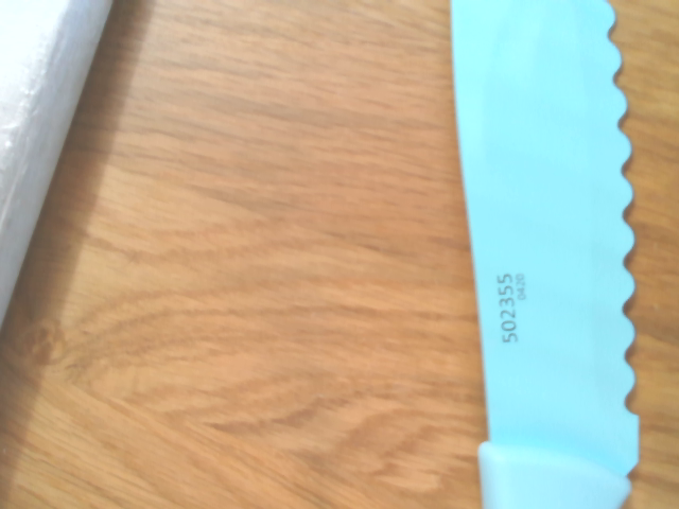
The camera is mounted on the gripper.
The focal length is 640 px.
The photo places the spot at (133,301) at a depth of 5.5 in.
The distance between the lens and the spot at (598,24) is 5.5 in.
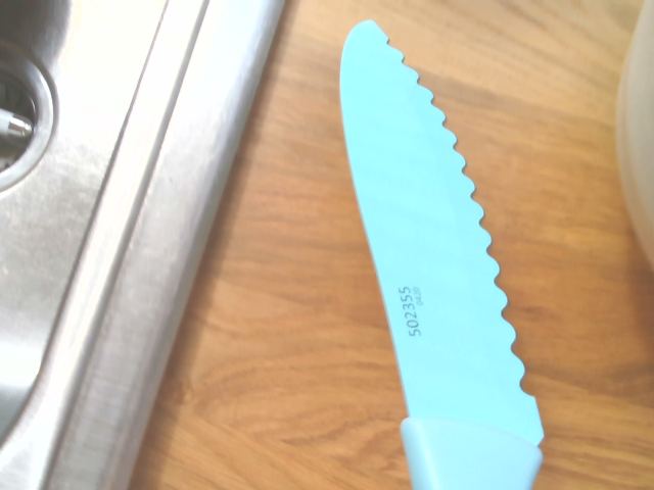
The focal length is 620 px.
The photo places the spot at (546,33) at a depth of 9.2 in.
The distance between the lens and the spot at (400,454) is 8.6 in.
